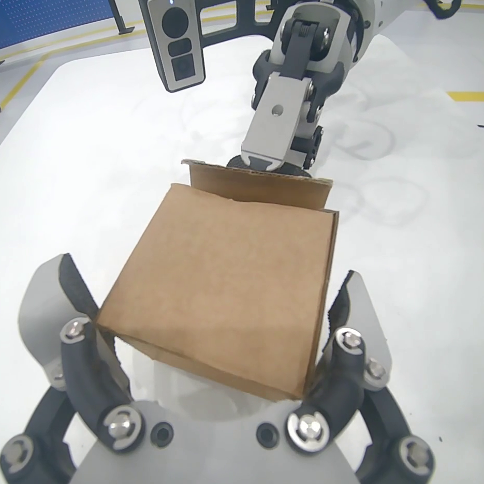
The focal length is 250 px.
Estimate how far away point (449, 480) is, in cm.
11.2
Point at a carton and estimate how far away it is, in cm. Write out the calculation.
Pixel: (222, 283)
Endpoints: (120, 273), (323, 309)
Apparent size = √((323 − 120)² + (309 − 273)²) = 206 px
True size ≈ 8.5 cm
Depth = focal length × true size / apparent size = 250 × 8.5 / 206 = 10.3 cm
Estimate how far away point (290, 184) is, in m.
0.113
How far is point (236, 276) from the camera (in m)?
0.098
